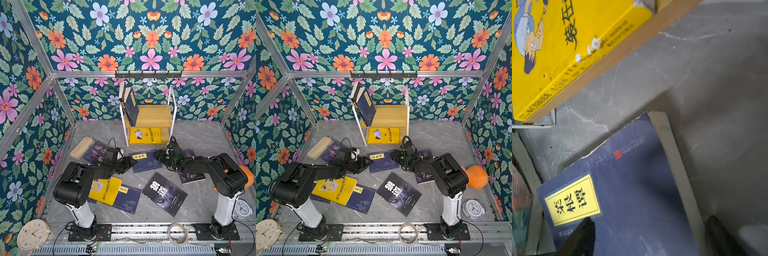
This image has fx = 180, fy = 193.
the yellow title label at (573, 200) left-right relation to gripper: left
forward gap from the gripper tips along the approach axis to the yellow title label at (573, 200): 2 inches
